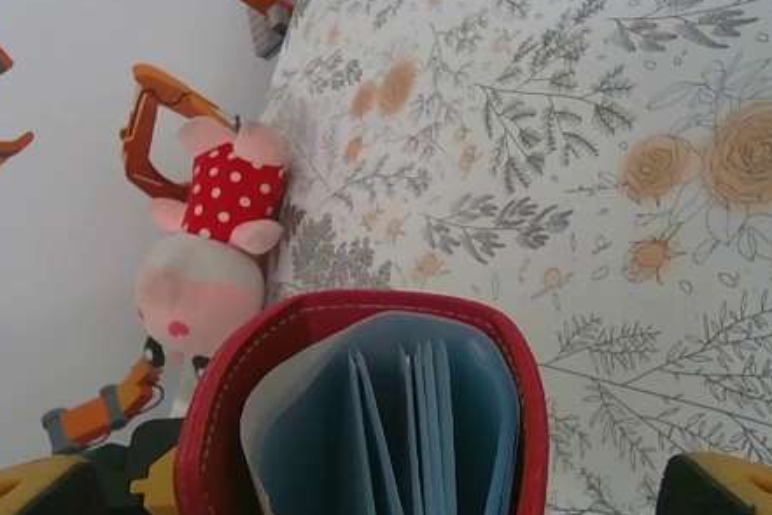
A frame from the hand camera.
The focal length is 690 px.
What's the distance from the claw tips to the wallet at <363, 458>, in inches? 0.4 inches.
